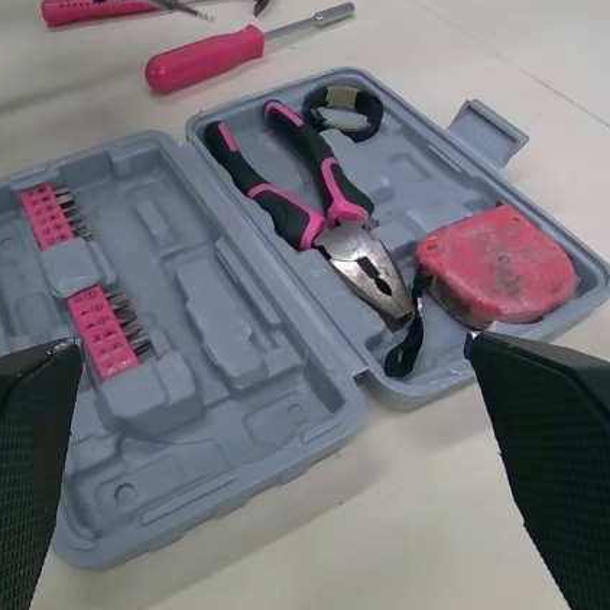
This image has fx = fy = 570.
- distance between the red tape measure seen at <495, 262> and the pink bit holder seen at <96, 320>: 173 mm
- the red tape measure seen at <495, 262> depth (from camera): 244 mm
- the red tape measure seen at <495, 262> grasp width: 59 mm
